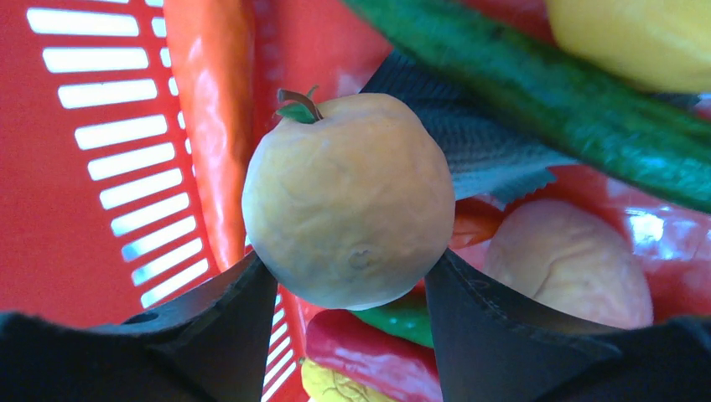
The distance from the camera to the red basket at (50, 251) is 15.8 cm.
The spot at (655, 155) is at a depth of 10.1 cm.
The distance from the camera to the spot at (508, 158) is 14.6 cm.
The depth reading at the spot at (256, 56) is 21.0 cm.
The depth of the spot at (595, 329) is 5.9 cm.
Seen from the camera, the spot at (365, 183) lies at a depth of 9.7 cm.
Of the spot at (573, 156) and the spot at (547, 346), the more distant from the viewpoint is the spot at (573, 156).
